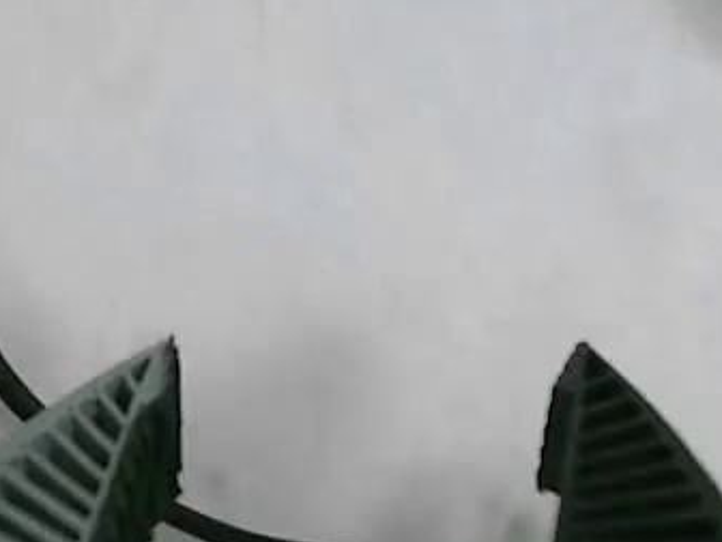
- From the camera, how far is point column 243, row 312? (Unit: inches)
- It's about 6.7 inches away.
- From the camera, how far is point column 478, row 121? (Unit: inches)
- It's about 7.1 inches away.
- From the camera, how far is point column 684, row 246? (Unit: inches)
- It's about 6.8 inches away.
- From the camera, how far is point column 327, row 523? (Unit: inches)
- It's about 6.4 inches away.
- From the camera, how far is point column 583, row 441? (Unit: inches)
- It's about 4.3 inches away.
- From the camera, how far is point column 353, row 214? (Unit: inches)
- It's about 6.9 inches away.
